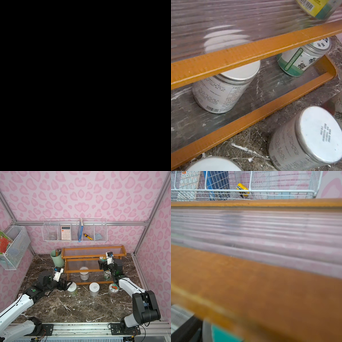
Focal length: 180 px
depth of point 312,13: 31.9 cm
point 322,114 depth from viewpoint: 30.0 cm
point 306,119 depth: 27.9 cm
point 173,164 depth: 23.5 cm
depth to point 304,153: 26.2 cm
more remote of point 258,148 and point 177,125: point 258,148
